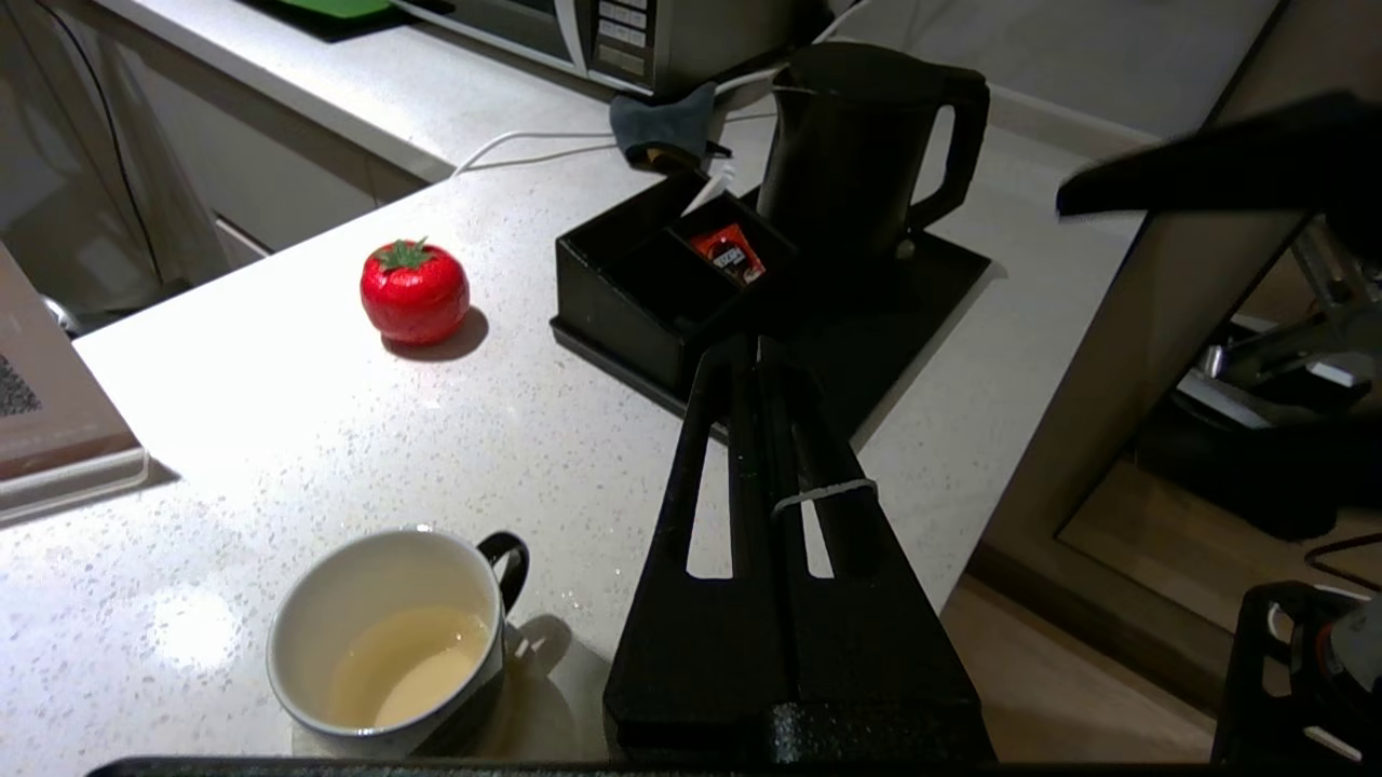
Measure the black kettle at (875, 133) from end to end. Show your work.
Real size: about 16.1 cm
Endpoints: (859, 258), (886, 49)
Apparent size = sqrt((886 - 859)^2 + (258 - 49)^2) = 211 px
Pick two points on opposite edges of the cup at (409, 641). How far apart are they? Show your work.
Real size: about 9.2 cm
Endpoints: (270, 631), (504, 648)
Apparent size = sqrt((504 - 270)^2 + (648 - 631)^2) = 235 px
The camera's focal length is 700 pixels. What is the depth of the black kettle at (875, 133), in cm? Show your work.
Distance = focal length * real size / apparent size = 700 * 16.1 / 211 = 53.4 cm
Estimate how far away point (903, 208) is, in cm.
57.0
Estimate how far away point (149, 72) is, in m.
1.13
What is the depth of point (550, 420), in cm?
50.1
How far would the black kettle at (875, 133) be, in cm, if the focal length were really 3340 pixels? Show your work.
Distance = focal length * real size / apparent size = 3340 * 16.1 / 211 = 254.9 cm
